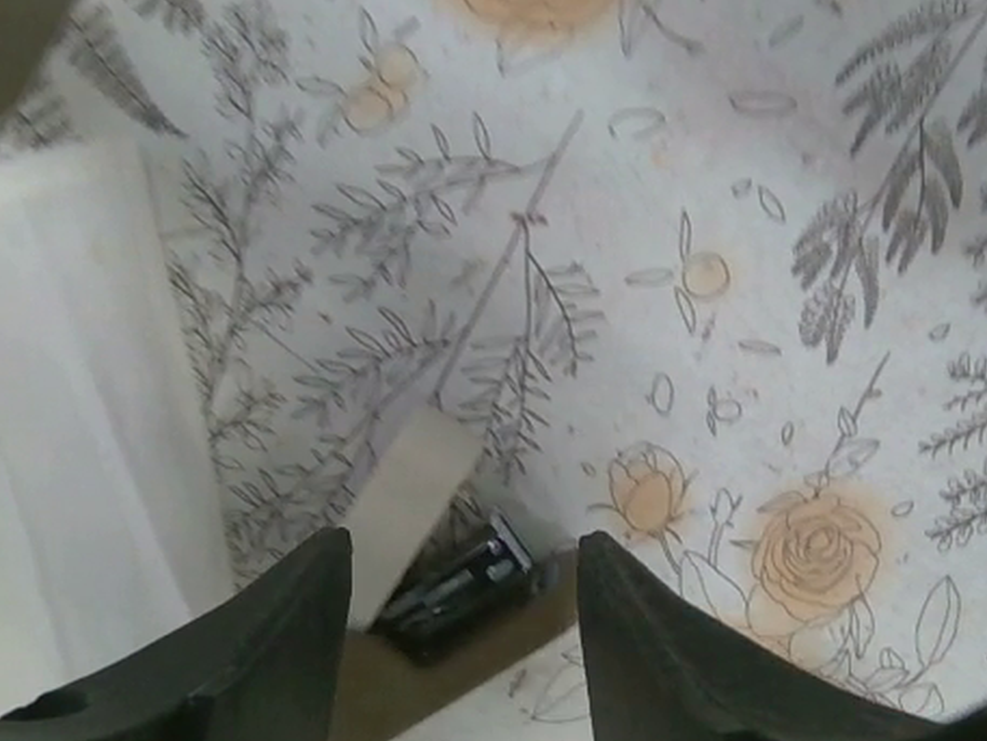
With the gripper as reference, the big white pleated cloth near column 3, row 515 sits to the left.
